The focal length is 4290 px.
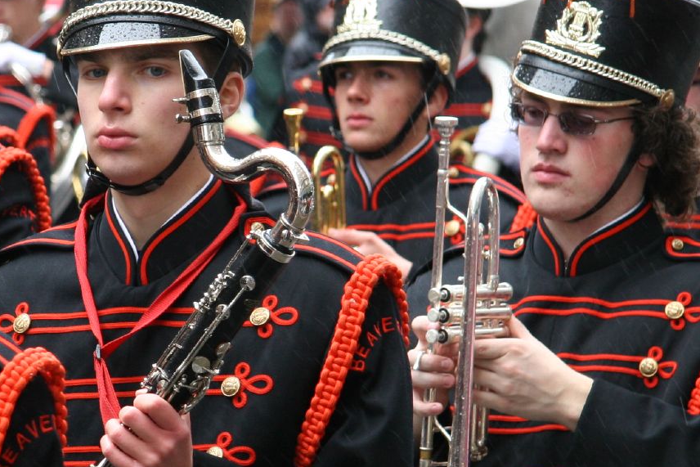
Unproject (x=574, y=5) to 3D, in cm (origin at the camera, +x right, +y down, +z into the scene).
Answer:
(51, -52, 989)

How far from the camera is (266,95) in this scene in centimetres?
3421

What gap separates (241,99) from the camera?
8847 millimetres

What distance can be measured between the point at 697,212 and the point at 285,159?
20.9 ft

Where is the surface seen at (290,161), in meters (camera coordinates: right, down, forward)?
(-0.11, -0.13, 7.61)

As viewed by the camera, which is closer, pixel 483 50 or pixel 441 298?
pixel 441 298

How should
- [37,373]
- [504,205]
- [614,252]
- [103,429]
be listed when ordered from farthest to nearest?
[504,205] → [614,252] → [103,429] → [37,373]

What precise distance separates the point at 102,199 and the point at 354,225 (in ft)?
17.1

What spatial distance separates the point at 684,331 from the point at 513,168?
35.6 feet

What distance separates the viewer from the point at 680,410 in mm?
8925

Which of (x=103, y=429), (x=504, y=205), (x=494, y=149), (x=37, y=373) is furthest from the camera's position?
(x=494, y=149)

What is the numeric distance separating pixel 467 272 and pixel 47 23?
13102 millimetres

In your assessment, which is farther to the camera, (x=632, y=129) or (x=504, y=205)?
(x=504, y=205)

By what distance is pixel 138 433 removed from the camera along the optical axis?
727 cm

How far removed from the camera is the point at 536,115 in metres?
9.76

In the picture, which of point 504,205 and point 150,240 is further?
point 504,205

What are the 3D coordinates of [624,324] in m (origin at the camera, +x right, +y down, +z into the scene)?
(0.60, 0.20, 9.49)

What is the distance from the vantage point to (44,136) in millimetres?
15667

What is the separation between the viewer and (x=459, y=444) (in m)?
8.95

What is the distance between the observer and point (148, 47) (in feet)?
26.7

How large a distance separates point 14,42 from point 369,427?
12378 mm

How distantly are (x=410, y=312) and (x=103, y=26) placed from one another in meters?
2.28

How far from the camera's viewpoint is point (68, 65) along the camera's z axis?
8535mm
